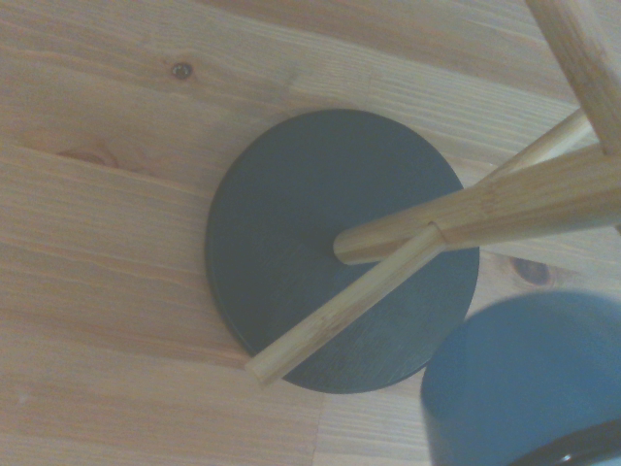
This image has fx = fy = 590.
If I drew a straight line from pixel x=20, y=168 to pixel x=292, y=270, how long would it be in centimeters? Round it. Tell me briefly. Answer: Just about 15 centimeters.
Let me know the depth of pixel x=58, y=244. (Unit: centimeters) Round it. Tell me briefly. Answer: It's about 30 centimeters away.
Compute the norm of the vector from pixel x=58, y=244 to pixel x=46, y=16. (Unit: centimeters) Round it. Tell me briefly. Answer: Close to 12 centimeters.
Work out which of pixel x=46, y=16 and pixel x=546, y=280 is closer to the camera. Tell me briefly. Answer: Pixel x=46, y=16 is the nearer one.
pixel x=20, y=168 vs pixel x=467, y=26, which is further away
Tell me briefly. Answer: pixel x=467, y=26
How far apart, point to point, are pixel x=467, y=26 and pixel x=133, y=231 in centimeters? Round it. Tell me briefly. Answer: Looks like 24 centimeters.
